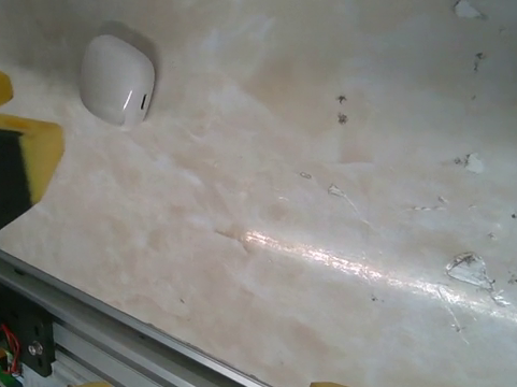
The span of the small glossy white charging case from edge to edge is 4.3cm.
